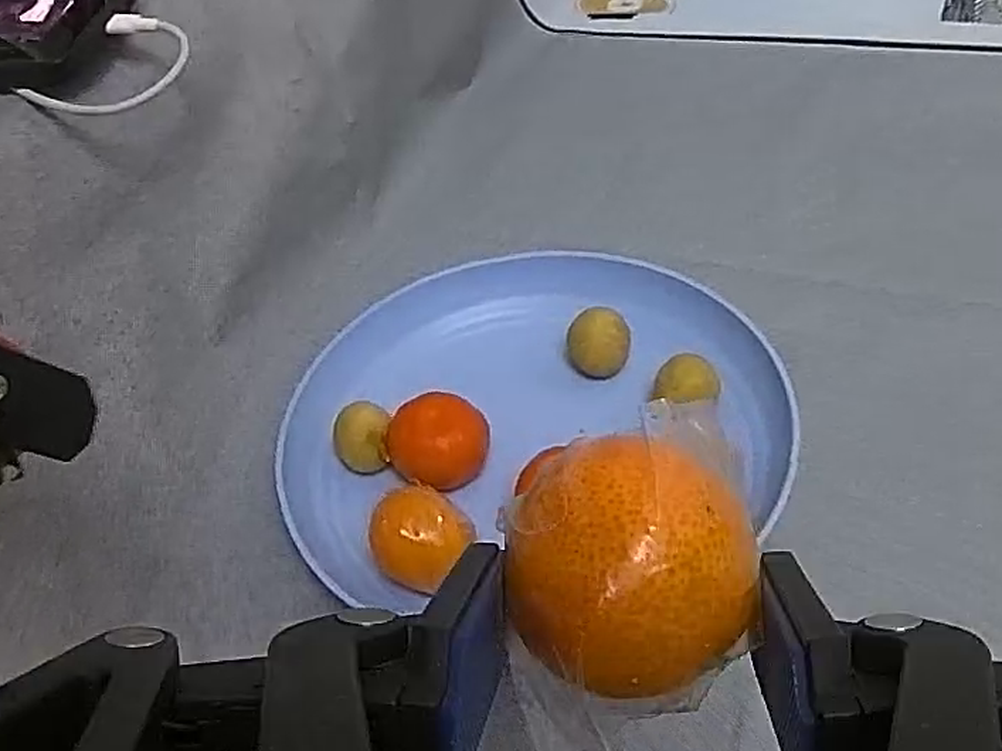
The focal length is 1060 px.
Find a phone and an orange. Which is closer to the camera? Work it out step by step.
Phone: at (31, 29), depth ≈ 37.3 cm
Orange: at (629, 573), depth ≈ 12.2 cm
Depths: 12.2 < 37.3
Closer: orange
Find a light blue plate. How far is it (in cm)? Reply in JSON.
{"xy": [481, 329], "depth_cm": 45.7}
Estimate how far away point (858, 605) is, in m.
0.36
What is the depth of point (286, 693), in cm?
8.1
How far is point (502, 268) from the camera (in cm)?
46.2
